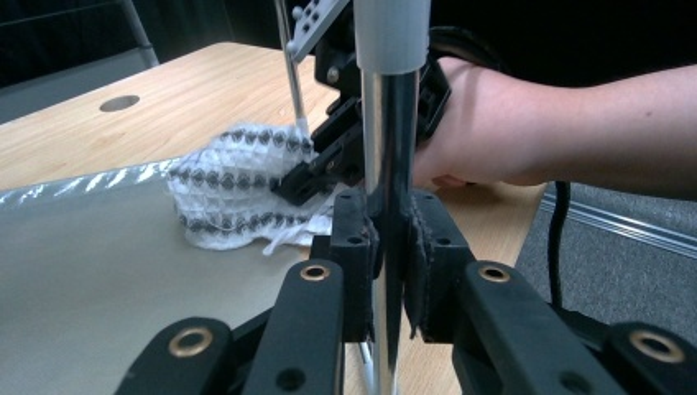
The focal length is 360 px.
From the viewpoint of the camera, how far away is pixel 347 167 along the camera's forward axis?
0.22 m

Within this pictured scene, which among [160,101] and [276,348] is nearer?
[276,348]

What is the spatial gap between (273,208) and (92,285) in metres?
0.13

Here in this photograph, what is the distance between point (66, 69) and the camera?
1444mm

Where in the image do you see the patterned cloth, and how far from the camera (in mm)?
(234, 186), 247 mm

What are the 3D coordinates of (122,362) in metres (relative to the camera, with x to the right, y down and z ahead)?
(-0.127, 0.092, 0.198)

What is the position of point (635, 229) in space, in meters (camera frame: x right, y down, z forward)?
(0.897, 0.099, 1.109)

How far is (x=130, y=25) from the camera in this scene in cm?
152.5

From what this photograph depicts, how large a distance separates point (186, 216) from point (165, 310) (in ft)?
0.21

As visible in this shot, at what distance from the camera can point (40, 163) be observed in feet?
1.22

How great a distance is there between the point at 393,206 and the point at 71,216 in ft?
1.07

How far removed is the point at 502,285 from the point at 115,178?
37.1 cm

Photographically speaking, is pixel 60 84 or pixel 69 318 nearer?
pixel 69 318

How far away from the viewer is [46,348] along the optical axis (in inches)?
8.20

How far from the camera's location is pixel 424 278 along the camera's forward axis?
80 mm

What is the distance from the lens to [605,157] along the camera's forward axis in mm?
225

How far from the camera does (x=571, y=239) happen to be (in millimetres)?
1101

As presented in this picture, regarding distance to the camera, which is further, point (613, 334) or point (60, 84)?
point (60, 84)
